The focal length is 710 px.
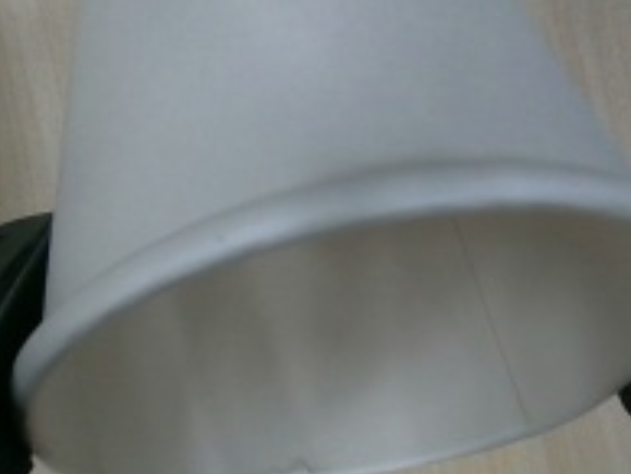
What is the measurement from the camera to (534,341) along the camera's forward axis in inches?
3.61

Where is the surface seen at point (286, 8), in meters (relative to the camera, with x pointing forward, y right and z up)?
(0.062, -0.003, 0.020)

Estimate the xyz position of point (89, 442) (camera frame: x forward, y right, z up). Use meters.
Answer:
(0.083, -0.027, -0.024)

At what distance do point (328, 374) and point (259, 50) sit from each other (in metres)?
0.057

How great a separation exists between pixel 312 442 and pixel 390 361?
16 millimetres

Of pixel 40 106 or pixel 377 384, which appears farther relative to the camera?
pixel 40 106

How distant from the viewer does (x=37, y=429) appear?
7.3 centimetres

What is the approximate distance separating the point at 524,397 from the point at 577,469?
0.407 ft

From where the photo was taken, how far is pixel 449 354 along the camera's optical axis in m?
0.100

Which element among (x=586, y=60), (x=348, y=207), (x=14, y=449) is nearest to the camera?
(x=348, y=207)

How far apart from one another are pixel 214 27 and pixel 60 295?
2.8cm

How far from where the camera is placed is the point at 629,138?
0.620ft

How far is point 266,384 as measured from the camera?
103 millimetres

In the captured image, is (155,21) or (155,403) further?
(155,403)

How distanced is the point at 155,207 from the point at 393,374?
57 millimetres

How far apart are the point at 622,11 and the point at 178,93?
161 mm

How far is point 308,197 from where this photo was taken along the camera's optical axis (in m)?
0.050

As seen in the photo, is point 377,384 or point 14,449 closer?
point 14,449

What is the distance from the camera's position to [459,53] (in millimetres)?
61

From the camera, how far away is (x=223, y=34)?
62 millimetres

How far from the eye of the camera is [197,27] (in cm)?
6.3

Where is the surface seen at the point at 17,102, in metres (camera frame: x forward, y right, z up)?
(0.190, -0.083, 0.037)

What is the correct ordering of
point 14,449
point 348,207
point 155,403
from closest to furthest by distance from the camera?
point 348,207, point 14,449, point 155,403
